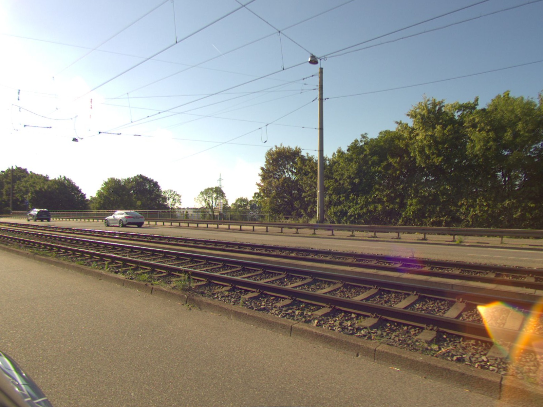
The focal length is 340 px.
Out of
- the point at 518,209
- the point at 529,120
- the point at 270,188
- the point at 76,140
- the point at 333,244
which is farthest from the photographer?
the point at 76,140

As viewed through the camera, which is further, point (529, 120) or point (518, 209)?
point (529, 120)

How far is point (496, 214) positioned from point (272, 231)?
14329 mm

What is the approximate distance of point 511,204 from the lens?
1782 centimetres

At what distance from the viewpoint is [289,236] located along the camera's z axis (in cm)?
2156

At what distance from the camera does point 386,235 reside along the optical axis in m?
20.6

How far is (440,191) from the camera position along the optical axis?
66.6 feet

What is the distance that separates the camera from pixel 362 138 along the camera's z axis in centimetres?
2435

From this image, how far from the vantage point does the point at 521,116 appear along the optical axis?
19145 millimetres

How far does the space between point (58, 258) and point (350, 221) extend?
1799 cm

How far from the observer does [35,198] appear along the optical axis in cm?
7420

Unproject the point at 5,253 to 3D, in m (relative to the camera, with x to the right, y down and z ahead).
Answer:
(-9.18, 1.70, 12.01)

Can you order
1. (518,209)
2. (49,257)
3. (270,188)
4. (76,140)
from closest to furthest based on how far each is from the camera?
(49,257) → (518,209) → (270,188) → (76,140)

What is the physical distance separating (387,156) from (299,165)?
8989 mm

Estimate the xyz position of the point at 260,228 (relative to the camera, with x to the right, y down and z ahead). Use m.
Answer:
(-0.84, 2.05, 28.27)

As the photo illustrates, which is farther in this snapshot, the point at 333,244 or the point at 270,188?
the point at 270,188

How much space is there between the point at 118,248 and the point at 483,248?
15038 mm

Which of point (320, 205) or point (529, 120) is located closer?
point (529, 120)

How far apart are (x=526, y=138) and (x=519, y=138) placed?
0.32 m

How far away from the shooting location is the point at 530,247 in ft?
46.4

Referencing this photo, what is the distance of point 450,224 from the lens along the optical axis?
19579 millimetres

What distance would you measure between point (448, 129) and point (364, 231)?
9.21 meters

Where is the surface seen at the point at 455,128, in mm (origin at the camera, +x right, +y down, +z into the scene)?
(11702, -4643, 21129)
